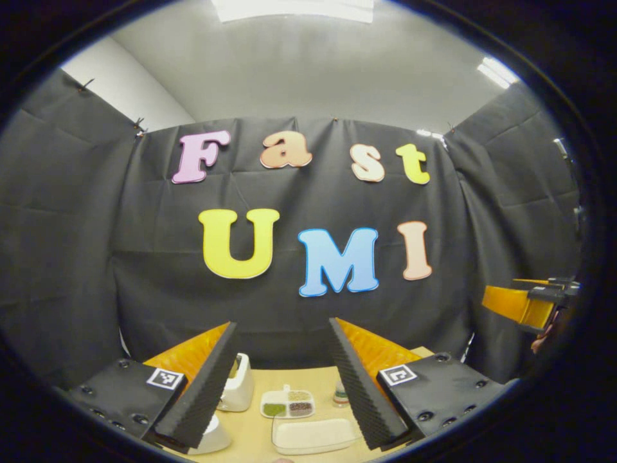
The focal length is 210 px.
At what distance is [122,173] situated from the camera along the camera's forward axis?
69.2 cm

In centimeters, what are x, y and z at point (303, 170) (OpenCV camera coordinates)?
(-1.5, -30.3, 86.7)

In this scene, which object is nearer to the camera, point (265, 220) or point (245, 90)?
point (265, 220)

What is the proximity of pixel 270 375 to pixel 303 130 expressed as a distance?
1.25m

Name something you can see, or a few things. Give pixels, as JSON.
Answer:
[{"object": "pale wooden table", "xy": [255, 427]}, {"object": "white rice cooker", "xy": [239, 386]}]

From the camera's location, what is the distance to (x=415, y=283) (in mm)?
791

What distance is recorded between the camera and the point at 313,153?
889mm

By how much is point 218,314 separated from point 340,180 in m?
0.84

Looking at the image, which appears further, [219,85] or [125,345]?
[219,85]

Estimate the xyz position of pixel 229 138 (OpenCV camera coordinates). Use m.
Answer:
(-0.366, -0.520, 0.850)

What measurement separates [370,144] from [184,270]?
1.11 m

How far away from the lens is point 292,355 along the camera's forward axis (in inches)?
28.93

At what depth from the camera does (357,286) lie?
0.81 meters

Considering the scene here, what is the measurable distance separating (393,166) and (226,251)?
900 millimetres

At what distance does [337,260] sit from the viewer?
2.706ft

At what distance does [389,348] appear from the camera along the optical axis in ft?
0.31

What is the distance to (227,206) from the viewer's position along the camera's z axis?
810mm
